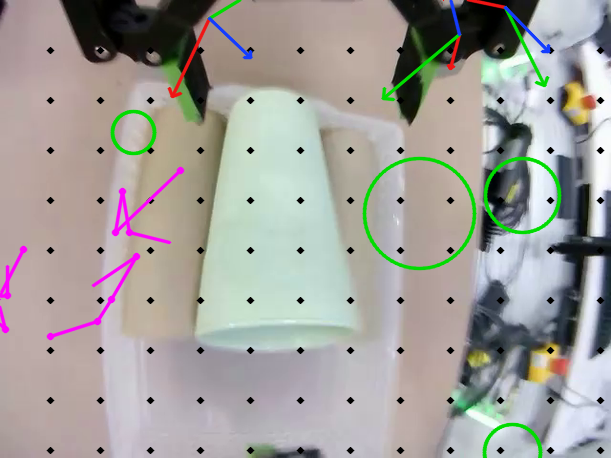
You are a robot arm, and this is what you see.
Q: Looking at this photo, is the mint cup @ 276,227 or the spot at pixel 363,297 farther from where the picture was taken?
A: the spot at pixel 363,297
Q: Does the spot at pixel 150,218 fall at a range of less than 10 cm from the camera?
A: no
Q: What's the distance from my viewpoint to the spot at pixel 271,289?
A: 16.4 cm
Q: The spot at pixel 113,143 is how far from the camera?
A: 27.1 cm
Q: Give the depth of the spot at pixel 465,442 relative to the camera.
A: 48.7 cm
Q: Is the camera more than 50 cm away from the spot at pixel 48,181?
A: no
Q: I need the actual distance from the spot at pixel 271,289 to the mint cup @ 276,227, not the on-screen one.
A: 3.3 cm
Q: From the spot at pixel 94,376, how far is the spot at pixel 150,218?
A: 18.5 cm
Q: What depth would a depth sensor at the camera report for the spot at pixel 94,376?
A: 25.9 cm
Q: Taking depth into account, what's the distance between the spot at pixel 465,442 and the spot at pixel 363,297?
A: 50.4 cm
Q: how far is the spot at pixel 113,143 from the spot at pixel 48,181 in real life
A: 7.2 cm
